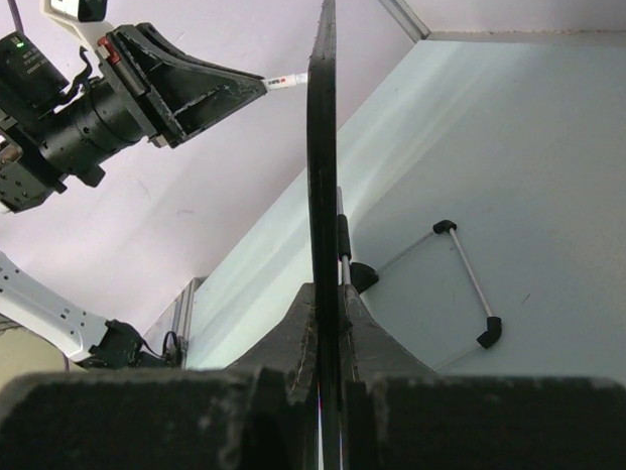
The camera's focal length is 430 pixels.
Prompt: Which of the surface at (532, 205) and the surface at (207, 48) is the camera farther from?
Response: The surface at (207, 48).

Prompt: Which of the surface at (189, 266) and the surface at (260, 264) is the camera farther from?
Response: The surface at (189, 266).

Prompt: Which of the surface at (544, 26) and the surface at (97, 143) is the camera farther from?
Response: The surface at (544, 26).

